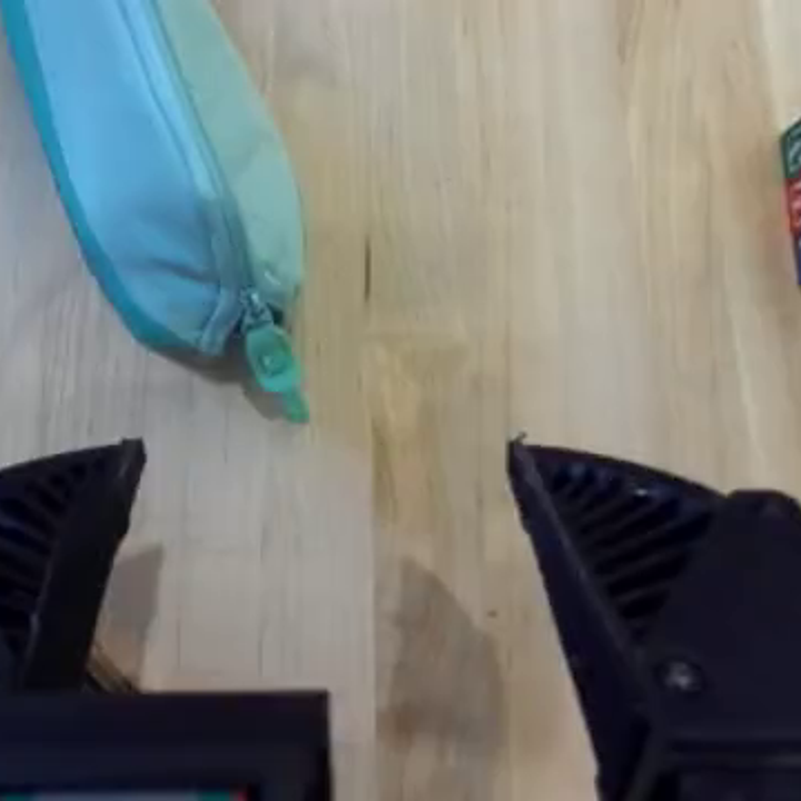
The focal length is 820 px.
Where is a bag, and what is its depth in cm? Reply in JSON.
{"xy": [163, 145], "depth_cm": 26.7}
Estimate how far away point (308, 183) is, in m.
0.371
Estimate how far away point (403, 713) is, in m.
0.317
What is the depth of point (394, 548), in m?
0.335
